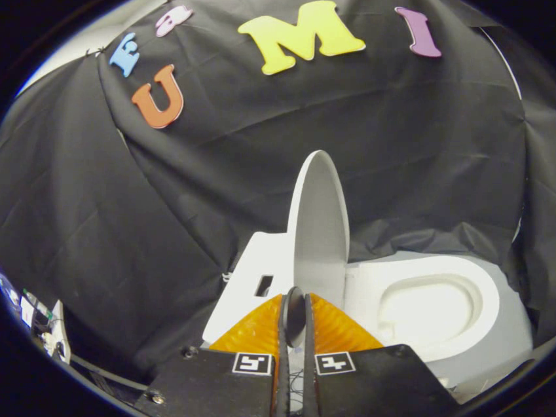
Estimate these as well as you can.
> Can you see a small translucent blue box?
no
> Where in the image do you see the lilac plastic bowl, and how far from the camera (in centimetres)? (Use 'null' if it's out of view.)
null
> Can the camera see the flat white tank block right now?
yes
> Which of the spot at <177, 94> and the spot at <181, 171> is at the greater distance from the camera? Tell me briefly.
The spot at <181, 171>, by depth.
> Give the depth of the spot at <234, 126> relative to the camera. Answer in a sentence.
Its depth is about 82.5 cm.
